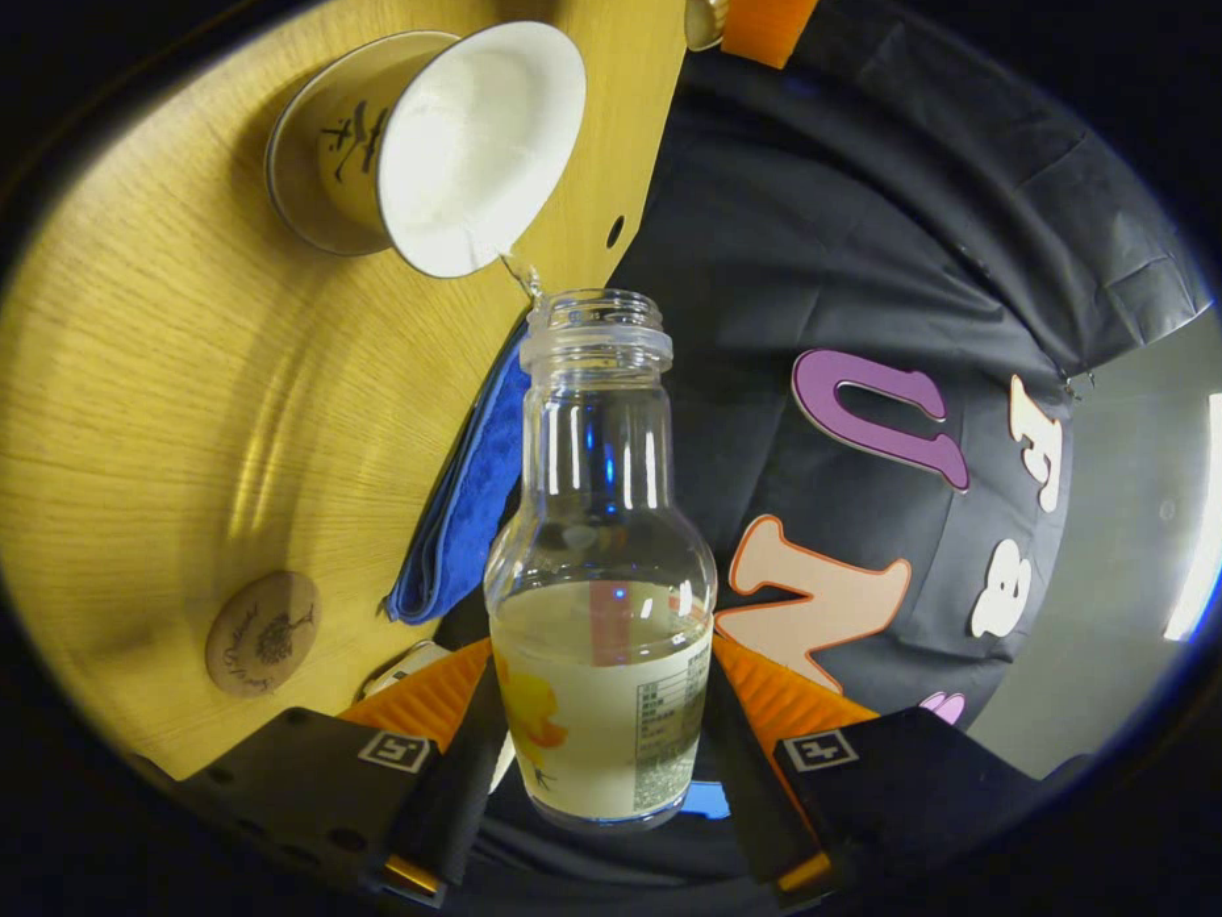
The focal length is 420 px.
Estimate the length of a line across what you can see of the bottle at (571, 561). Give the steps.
Physical span ≈ 5.8 cm
Endpoints: (488, 561), (713, 561)
Apparent span = 713 - 488 = 225 px
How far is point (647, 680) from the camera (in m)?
0.087
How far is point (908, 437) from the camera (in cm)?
55.0
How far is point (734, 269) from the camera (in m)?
0.633
